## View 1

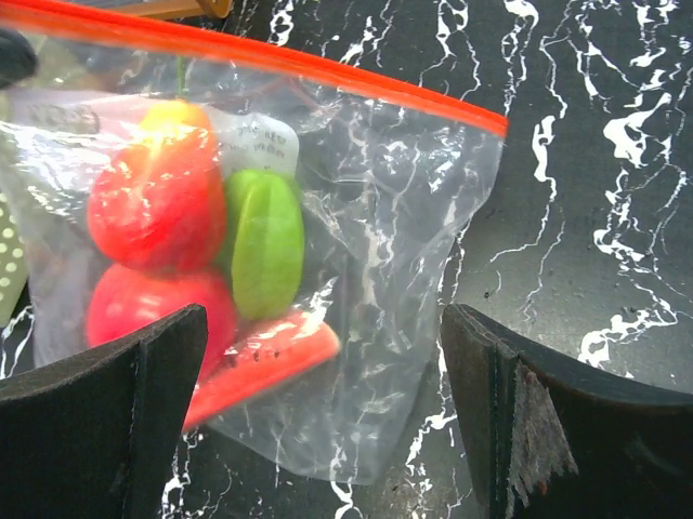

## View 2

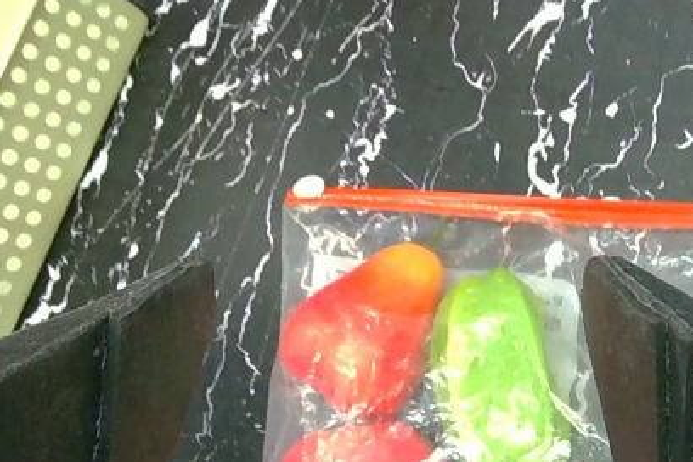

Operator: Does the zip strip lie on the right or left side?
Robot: right
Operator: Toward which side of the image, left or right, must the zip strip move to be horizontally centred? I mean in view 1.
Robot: right
